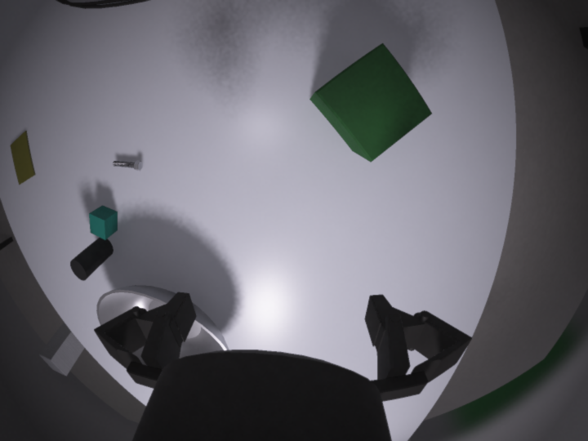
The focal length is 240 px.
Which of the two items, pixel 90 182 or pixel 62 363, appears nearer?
pixel 90 182

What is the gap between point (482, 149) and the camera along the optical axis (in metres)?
0.168

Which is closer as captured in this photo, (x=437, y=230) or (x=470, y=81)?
(x=470, y=81)

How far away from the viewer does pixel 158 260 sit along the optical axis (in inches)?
8.50

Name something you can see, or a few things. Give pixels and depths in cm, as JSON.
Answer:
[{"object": "bolt", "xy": [128, 164], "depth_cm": 17.0}, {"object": "tile", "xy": [28, 161], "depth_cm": 16.3}, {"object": "cylinder", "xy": [91, 258], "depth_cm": 17.7}, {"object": "cube", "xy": [371, 104], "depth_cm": 11.5}]

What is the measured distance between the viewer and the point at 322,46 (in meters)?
0.142

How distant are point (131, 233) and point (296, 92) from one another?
19.9 centimetres

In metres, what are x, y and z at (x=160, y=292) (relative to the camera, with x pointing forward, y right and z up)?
(0.186, -0.119, -0.064)

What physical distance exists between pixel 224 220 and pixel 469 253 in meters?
0.251

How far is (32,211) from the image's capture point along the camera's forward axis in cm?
19.3

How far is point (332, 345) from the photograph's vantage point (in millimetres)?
264

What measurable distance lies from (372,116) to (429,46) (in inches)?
4.18

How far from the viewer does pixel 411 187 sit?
0.185 meters

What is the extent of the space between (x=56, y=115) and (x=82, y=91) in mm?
51

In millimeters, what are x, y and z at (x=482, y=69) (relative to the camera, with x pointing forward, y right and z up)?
(138, 166, 134)

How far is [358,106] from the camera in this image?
116 millimetres

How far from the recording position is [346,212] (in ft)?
0.638

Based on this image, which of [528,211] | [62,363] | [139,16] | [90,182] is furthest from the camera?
[528,211]
